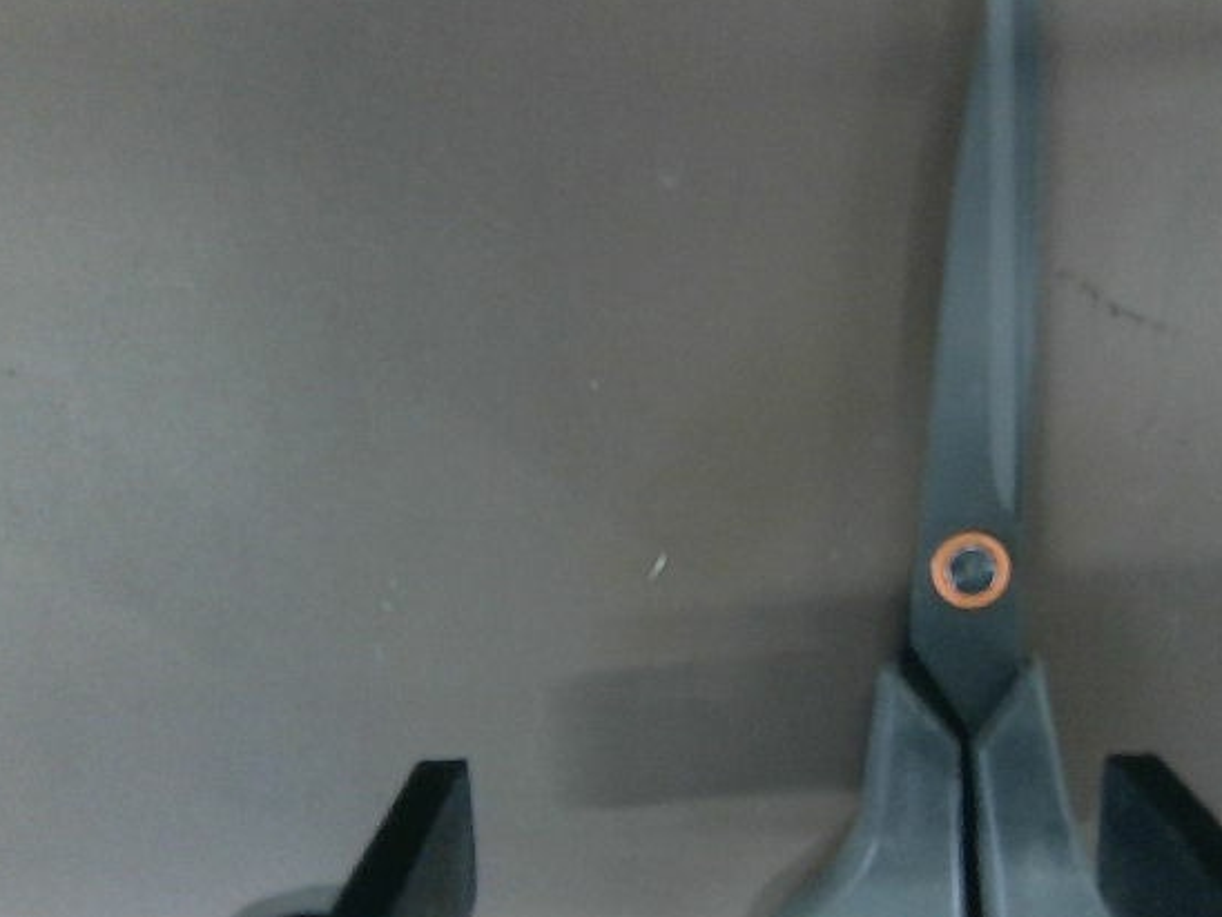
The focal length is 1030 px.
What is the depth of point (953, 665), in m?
0.146
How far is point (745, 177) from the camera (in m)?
0.140
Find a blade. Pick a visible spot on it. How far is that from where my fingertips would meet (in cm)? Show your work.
Where the fingertips would meet: pixel (779, 859), depth ≈ 16.0 cm
Blade: pixel (968, 643), depth ≈ 14.5 cm
Forward = object depth − fingertip depth = 14.5 − 16.0 = -1.5 cm
Right of the fingertips ≈ 2.6 cm
Down from the fingertips ≈ -3.6 cm
Distance = √(forward² + right² + down²) = √((-1.5)² + 2.6² + (-3.6)²) = 4.7 cm
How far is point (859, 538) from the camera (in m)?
0.146
